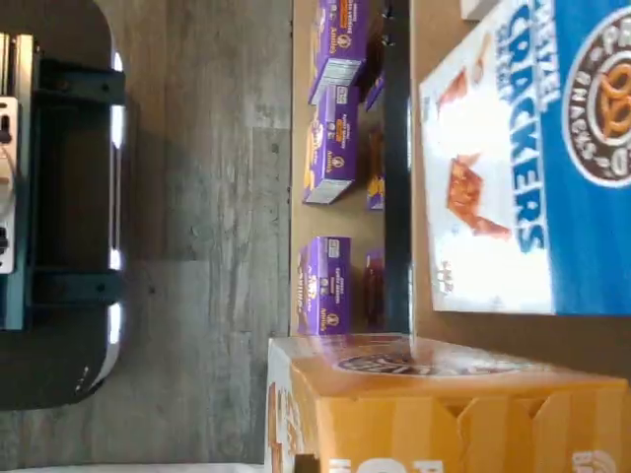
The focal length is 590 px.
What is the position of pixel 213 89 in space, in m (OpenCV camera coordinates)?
(-0.203, -0.290, 1.095)

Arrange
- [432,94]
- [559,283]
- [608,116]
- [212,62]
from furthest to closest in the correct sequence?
[212,62] > [432,94] > [559,283] > [608,116]

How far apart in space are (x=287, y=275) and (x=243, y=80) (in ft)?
1.219

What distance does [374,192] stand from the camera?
992mm

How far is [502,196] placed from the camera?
26.8cm

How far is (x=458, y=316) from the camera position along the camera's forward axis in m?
0.363

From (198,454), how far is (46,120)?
1.971ft

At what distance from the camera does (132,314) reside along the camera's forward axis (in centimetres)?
102.6

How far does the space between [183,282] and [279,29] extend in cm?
50.8

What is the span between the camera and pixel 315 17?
0.981 m

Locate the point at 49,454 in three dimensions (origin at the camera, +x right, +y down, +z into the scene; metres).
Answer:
(-0.448, 0.339, 0.979)

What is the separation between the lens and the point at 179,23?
109.9cm

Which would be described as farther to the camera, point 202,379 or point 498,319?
point 202,379

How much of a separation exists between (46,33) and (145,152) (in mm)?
346

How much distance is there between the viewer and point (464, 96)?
0.306 meters

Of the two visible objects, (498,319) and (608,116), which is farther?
(498,319)

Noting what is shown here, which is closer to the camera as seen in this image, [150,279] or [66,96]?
[66,96]

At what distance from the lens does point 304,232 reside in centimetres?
102.1

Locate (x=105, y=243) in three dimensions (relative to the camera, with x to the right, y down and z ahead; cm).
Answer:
(-26.1, -0.4, 71.2)

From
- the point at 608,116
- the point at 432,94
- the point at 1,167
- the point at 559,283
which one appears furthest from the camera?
the point at 1,167

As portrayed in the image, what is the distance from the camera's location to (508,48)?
26.3cm

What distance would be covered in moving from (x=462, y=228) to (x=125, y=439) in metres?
0.867

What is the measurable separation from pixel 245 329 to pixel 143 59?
20.47 inches
